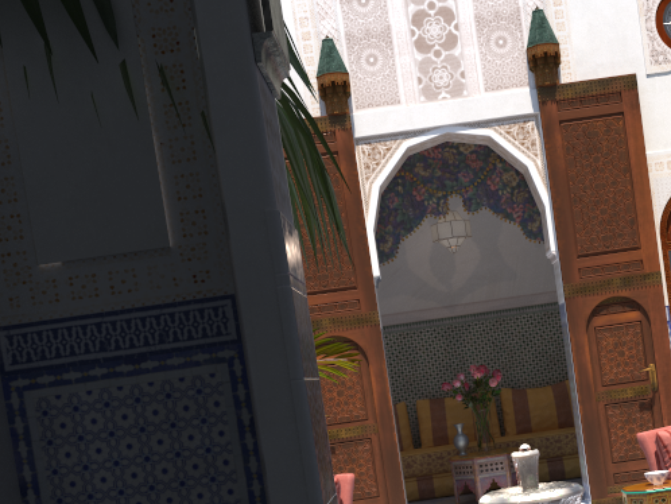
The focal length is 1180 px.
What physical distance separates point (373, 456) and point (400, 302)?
260 cm

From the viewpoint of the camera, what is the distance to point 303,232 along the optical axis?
6.93m

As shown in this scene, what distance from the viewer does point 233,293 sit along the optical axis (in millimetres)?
2344

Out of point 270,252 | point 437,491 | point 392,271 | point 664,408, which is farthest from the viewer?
point 392,271

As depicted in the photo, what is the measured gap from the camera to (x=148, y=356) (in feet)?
7.69

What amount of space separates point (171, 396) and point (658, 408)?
494 centimetres

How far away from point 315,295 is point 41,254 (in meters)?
4.54

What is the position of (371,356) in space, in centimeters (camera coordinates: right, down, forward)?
(20, 60, 685)

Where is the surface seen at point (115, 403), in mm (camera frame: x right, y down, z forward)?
(-429, 297, 2339)

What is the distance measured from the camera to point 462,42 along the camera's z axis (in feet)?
23.2

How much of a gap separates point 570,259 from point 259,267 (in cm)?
500

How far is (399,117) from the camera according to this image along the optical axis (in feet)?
23.1

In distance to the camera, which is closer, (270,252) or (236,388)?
(270,252)

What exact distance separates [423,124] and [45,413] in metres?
4.90

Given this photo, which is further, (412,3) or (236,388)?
(412,3)

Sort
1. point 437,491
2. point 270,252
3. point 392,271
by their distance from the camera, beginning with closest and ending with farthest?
point 270,252 → point 437,491 → point 392,271

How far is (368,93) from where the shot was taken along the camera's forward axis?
7.07 m

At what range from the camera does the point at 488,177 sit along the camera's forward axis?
7264 millimetres

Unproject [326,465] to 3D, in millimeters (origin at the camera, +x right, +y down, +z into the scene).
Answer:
(-19, 396, 2187)

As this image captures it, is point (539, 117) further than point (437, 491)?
No

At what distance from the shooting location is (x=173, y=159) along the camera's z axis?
7.80ft

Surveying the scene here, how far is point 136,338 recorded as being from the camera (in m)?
2.35

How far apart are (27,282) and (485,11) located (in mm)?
5125
